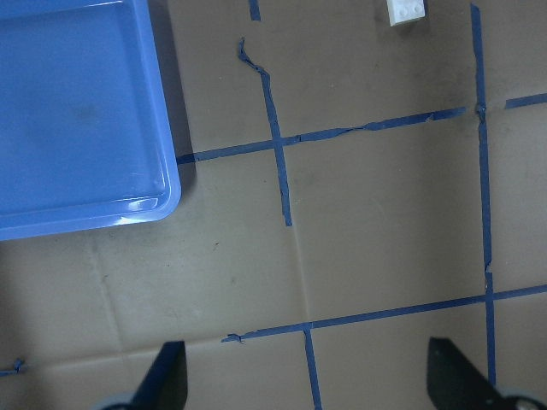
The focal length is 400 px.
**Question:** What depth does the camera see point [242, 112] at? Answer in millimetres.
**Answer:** ~453 millimetres.

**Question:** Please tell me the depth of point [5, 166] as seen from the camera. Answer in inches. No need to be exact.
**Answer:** ~18 inches.

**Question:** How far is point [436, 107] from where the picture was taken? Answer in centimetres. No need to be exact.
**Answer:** ~45 centimetres.

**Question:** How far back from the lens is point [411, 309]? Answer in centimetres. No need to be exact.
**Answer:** ~51 centimetres.

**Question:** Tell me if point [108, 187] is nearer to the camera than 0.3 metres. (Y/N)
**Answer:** N.

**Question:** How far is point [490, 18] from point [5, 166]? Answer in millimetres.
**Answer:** ~575 millimetres.

